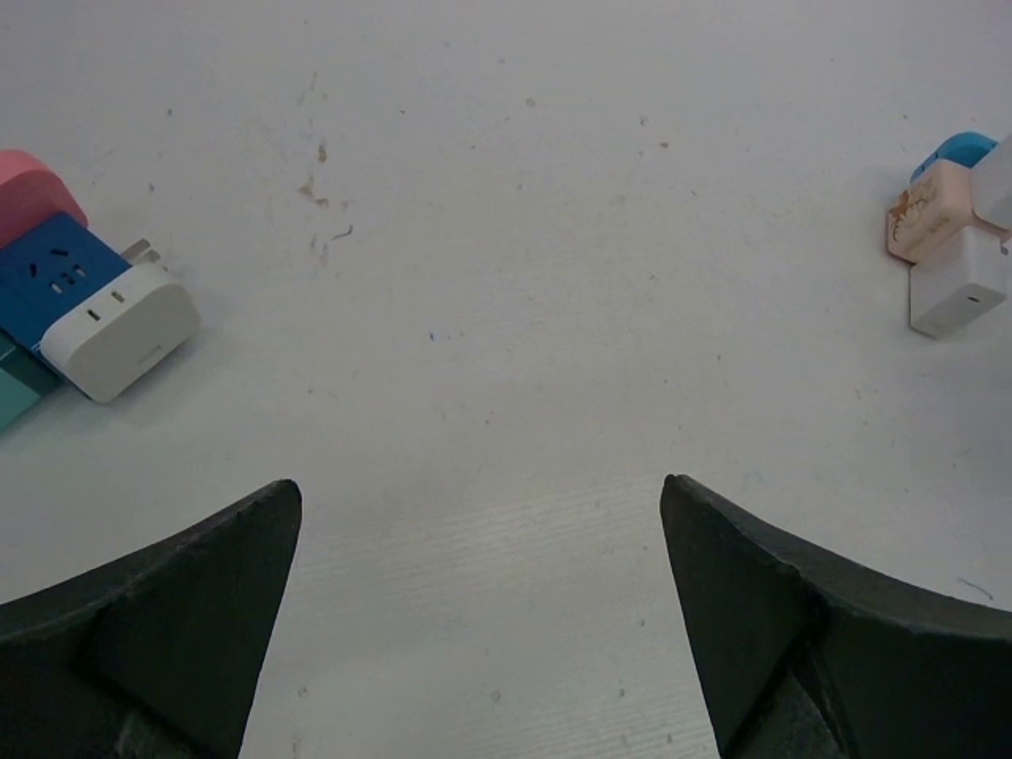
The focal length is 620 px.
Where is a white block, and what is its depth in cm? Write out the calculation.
Pixel: (957, 283)
Edge pixels: (935, 252), (976, 317)
Size in pixels = √((976 - 935)² + (317 - 252)²) = 77 px
True size ≈ 5.5 cm
Depth = focal length · true size / size in pixels = 620 · 5.5 / 77 = 44.3 cm
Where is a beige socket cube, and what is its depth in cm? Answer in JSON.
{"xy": [933, 209], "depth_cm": 43.0}
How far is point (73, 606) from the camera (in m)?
0.078
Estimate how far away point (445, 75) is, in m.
0.461
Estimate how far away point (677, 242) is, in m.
0.437
